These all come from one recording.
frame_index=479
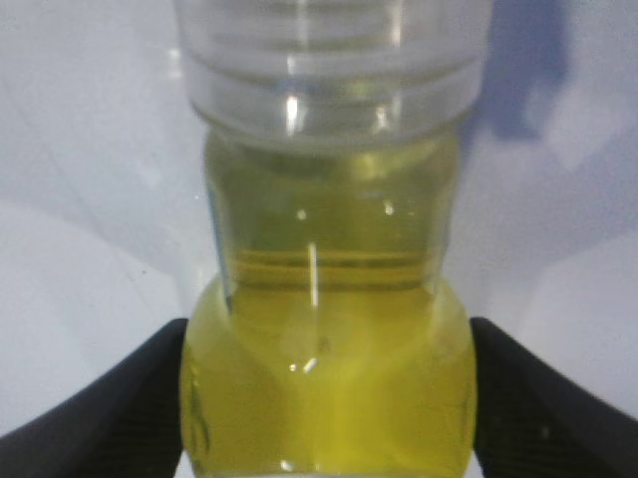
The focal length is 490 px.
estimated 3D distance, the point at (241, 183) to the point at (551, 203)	7.8 centimeters
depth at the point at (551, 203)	12.3 centimeters
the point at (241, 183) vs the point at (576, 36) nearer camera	The point at (576, 36)
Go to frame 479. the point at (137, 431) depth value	8.6 centimeters
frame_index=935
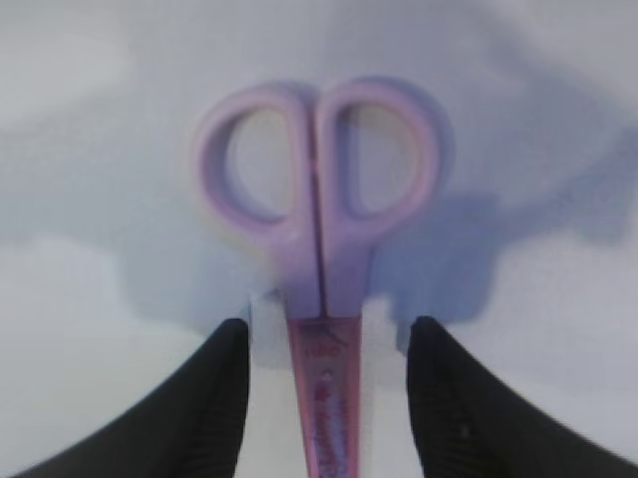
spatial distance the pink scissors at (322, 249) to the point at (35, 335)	7.9 centimeters
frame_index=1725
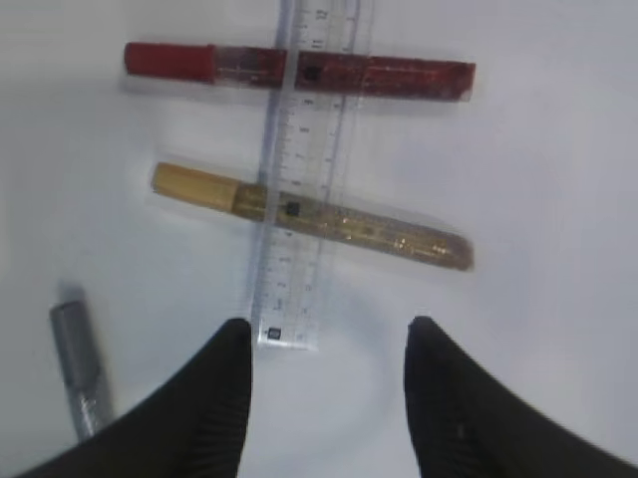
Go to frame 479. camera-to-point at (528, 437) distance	8.5 centimeters
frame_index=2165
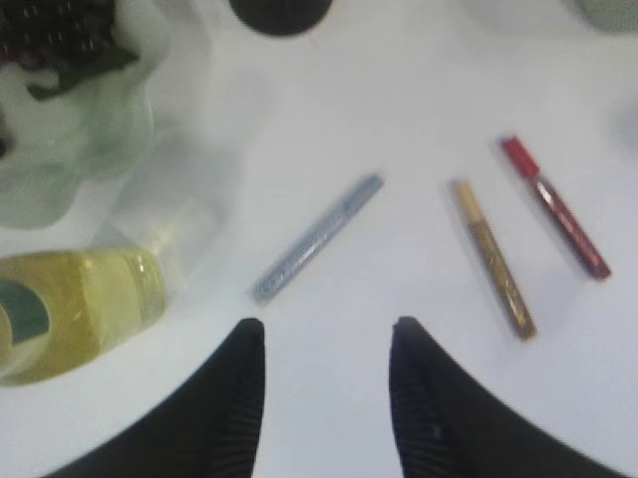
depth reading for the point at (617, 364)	36.9 centimeters
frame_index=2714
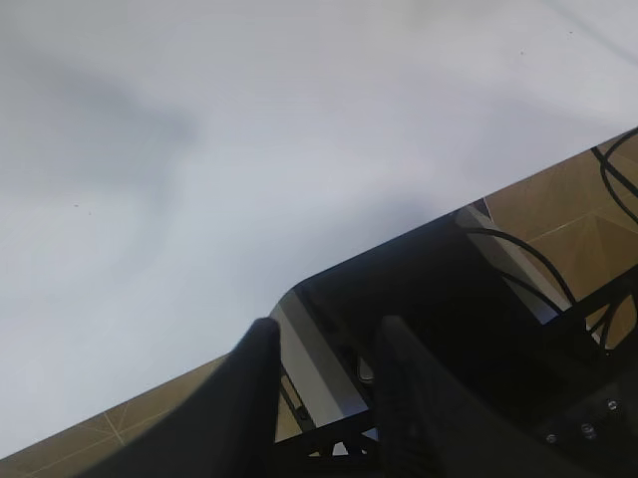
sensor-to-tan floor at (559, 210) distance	120.3 centimeters
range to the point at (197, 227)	31.5 centimeters
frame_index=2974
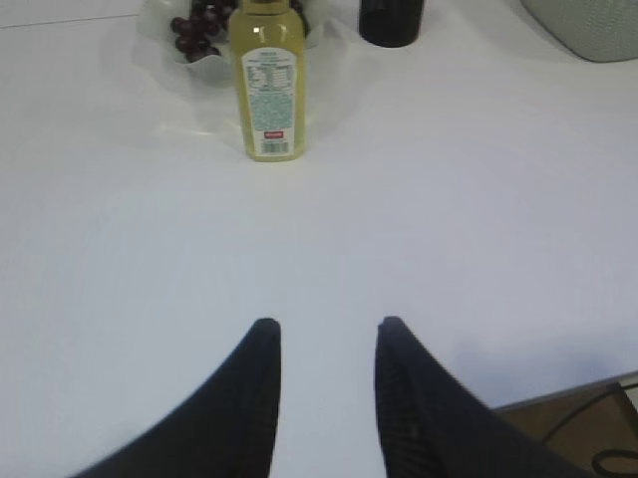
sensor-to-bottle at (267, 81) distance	41.5 centimeters
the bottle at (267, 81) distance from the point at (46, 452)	31.5 centimeters
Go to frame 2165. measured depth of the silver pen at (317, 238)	35.5 centimeters
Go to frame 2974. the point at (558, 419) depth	36.3 centimeters
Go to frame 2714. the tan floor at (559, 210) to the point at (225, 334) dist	109.2 centimeters
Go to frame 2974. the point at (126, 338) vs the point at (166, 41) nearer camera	The point at (126, 338)
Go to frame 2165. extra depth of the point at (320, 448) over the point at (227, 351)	25.6 centimeters
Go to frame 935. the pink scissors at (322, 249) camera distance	11.2 centimeters
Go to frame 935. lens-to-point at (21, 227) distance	11.6 centimeters
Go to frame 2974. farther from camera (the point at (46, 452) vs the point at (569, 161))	The point at (569, 161)
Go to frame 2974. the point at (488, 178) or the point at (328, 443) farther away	The point at (488, 178)
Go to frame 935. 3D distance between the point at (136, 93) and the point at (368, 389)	9.3 centimeters
